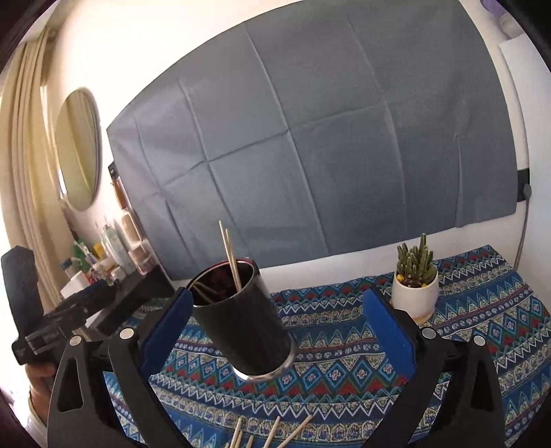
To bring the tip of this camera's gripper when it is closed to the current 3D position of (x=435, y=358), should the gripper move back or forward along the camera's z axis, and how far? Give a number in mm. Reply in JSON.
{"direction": "back", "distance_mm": 82}

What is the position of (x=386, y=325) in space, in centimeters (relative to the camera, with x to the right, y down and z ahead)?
(5.0, 4.3, 7.9)

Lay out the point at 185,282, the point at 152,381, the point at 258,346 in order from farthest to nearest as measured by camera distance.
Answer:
the point at 185,282 → the point at 152,381 → the point at 258,346

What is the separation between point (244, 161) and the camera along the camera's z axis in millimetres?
455

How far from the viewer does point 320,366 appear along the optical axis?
257mm

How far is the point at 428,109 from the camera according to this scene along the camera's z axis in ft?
0.979

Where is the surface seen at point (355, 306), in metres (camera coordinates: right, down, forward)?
(0.145, 0.139, 0.345)

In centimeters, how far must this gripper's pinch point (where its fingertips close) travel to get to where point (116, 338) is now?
9.6

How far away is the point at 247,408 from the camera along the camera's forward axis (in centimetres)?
21.5

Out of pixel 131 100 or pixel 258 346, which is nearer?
pixel 258 346

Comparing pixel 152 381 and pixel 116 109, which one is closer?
pixel 152 381

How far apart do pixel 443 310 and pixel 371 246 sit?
245 mm

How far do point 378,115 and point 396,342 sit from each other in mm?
415

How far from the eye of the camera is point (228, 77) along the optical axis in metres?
0.378

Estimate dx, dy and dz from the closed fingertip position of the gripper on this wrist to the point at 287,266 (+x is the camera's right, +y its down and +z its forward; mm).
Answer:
(31, 62, 418)

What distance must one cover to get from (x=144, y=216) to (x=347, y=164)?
25.04 inches

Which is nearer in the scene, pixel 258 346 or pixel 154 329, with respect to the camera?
pixel 154 329

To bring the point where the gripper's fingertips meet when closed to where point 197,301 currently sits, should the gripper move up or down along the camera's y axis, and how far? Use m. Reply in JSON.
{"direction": "down", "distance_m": 0.063}

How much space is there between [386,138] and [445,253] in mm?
282

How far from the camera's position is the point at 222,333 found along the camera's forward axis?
9.00 inches

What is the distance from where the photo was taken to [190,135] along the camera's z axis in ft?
1.510

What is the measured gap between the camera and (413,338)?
0.200ft

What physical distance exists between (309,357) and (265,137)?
1.386ft

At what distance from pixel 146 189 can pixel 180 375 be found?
1.742ft

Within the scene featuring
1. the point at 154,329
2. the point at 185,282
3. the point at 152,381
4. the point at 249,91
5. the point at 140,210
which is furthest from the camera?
the point at 185,282

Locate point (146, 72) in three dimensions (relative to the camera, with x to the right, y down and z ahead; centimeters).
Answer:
(-37.3, -45.6, 40.2)

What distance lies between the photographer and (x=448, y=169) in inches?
13.18
